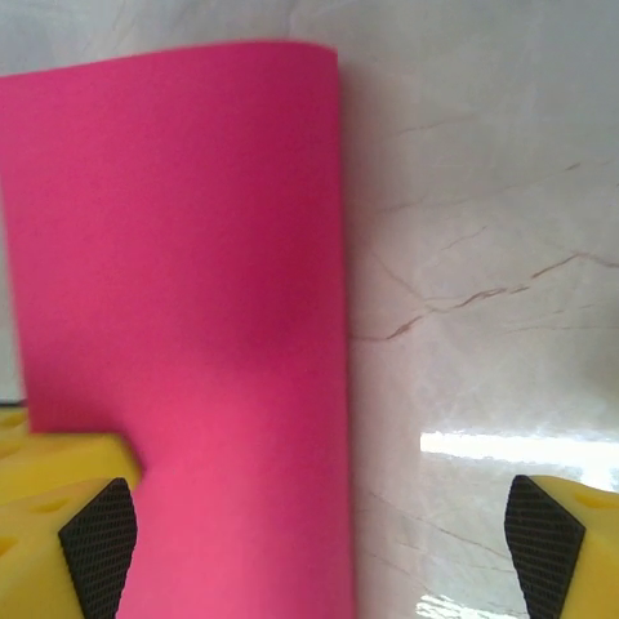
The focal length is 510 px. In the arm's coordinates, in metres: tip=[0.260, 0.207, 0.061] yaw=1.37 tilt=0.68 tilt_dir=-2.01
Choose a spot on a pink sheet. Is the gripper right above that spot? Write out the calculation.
Pink sheet: at (169, 179)
Spot straight below the gripper: (443, 396)
Gap right in the picture ≈ -0.050 m
Gap up in the picture ≈ 0.056 m
Picture right, in the arm's axes = (cos(yaw), sin(yaw)) = (cos(1.37), sin(1.37)) = (0.199, 0.980)
Picture up, in the arm's axes = (-sin(yaw), cos(yaw)) = (-0.980, 0.199)
Move = gap right × picture right + gap up × picture up = -0.050 × (0.199, 0.980) + 0.056 × (-0.980, 0.199) = (-0.065, -0.038) m
Target = tip + move = (0.260, 0.207) + (-0.065, -0.038) = (0.195, 0.169) m
Distance to move = √((-0.065)² + (-0.038)²) = 0.075 m
Lined up (within 0.02 m)? 0.075 ≥ 0.02, so no
